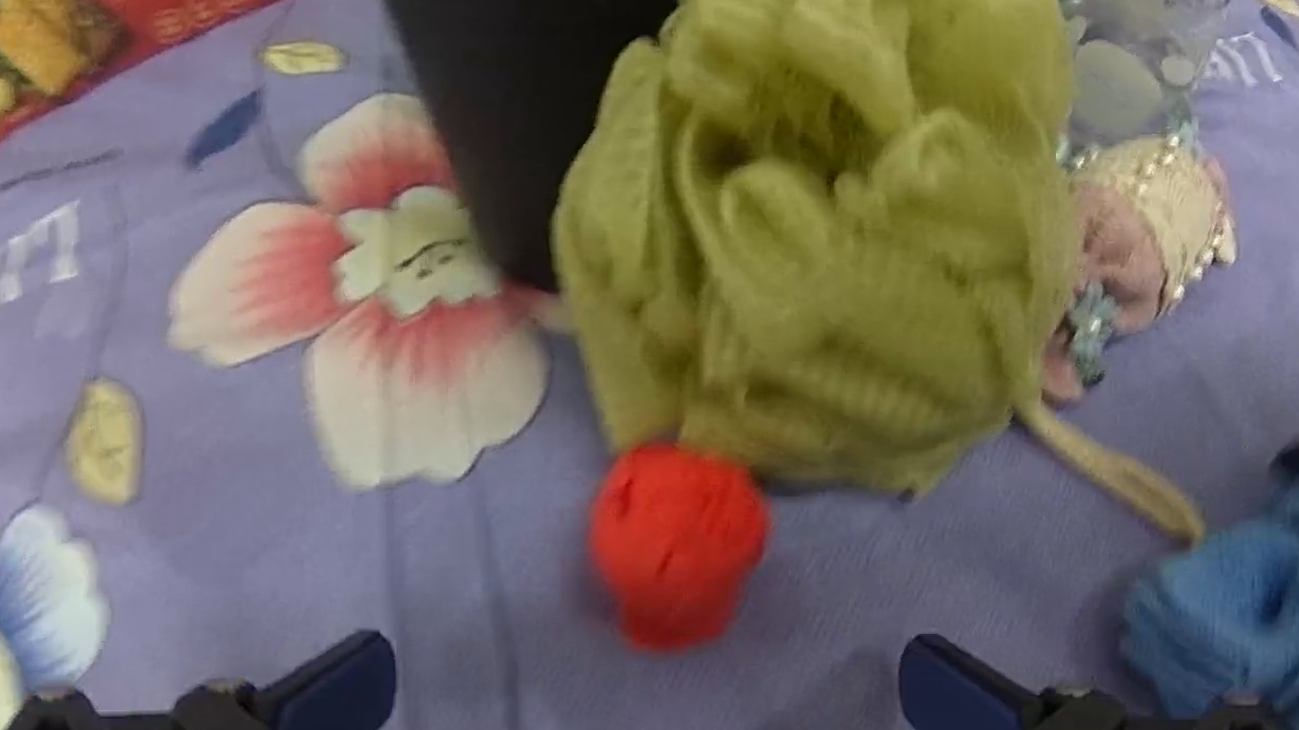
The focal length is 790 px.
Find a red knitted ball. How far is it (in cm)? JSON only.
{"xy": [676, 545], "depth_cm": 15.1}
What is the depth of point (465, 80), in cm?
15.9
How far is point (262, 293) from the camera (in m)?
0.22
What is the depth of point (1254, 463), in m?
0.18
